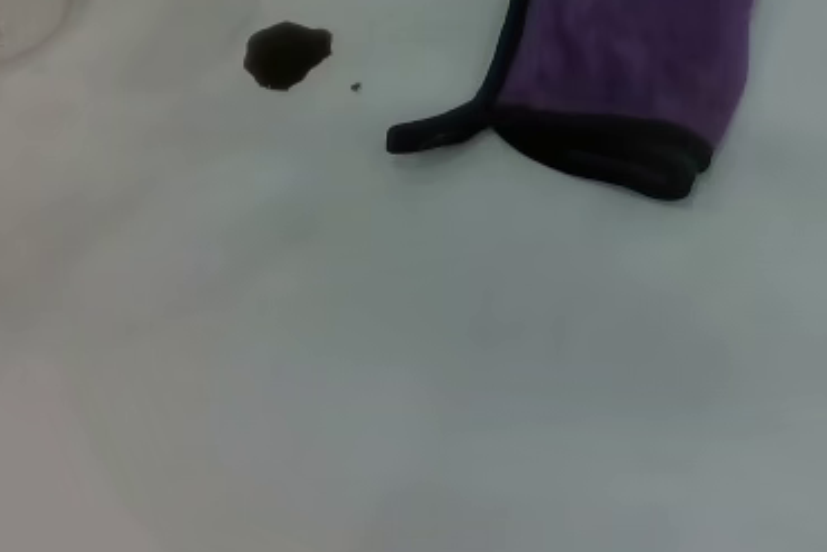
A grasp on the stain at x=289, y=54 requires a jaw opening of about 36 mm.
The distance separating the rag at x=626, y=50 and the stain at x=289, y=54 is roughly 155 mm.
